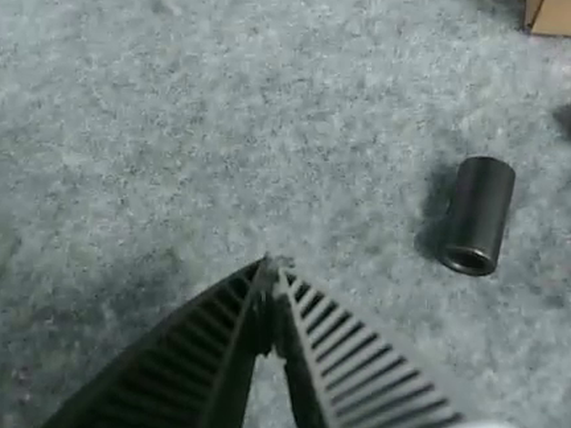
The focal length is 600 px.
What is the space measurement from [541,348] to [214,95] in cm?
13.8

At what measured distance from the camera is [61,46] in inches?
9.43

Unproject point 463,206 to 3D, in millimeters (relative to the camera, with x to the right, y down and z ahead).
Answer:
(53, -2, 176)

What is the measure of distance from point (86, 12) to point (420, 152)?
0.15 metres

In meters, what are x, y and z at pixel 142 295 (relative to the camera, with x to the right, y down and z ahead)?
(-0.044, 0.025, 0.186)

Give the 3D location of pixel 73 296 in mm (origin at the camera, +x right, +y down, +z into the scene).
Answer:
(-65, 25, 188)

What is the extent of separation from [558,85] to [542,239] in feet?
0.21

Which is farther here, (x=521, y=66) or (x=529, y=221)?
(x=521, y=66)

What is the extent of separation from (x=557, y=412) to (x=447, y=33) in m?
0.14

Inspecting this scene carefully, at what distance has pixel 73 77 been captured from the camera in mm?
231

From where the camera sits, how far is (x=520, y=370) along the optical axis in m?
0.17

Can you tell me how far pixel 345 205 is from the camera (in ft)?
0.64

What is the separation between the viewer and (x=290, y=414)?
16.6 cm

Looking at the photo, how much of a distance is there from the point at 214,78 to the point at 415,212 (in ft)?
0.30

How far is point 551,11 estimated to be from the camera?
8.21 inches

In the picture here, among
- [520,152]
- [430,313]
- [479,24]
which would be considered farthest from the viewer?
[479,24]

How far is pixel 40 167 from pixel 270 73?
0.292 feet

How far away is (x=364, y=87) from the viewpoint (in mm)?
217

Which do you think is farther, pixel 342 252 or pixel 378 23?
pixel 378 23

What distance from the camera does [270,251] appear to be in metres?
0.19

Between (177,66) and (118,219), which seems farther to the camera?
(177,66)

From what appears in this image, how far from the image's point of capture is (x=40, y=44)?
0.792 feet

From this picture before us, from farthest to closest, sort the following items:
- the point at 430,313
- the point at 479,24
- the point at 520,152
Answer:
the point at 479,24, the point at 520,152, the point at 430,313
